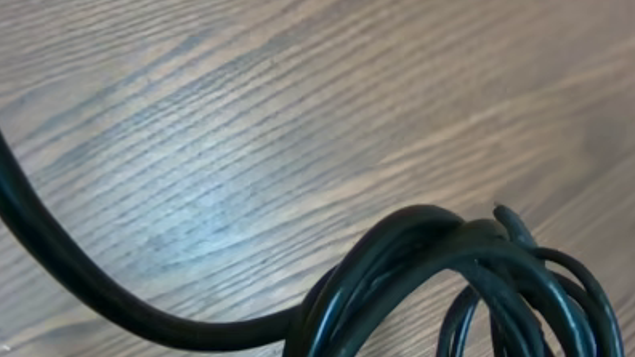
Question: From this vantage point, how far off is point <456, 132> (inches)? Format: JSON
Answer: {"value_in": 14.2}

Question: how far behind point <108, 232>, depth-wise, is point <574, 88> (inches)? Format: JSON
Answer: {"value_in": 4.7}

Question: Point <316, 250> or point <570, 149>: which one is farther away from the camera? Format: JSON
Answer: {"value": "point <570, 149>"}

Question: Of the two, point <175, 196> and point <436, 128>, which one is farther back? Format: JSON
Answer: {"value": "point <436, 128>"}

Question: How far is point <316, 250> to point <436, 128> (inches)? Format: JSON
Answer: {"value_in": 4.7}

